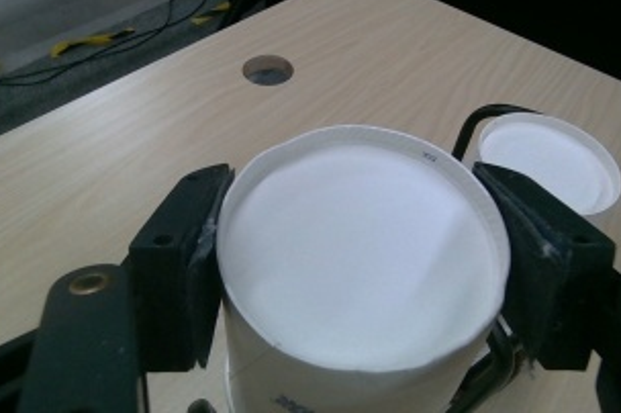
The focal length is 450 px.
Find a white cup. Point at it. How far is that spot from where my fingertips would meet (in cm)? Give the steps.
Where the fingertips would meet: pixel (346, 197), depth ≈ 11.4 cm
White cup: pixel (364, 248), depth ≈ 8.2 cm
Forward = object depth - fingertip depth = 8.2 - 11.4 = -3.2 cm
Right of the fingertips ≈ 0.1 cm
Down from the fingertips ≈ 0.7 cm
Distance = sqrt(forward^2 + right^2 + down^2) = sqrt((-3.2)^2 + 0.1^2 + 0.7^2) = 3.3 cm
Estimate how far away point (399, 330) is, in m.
0.073
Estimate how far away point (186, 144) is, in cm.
35.9
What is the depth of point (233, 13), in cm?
150.4
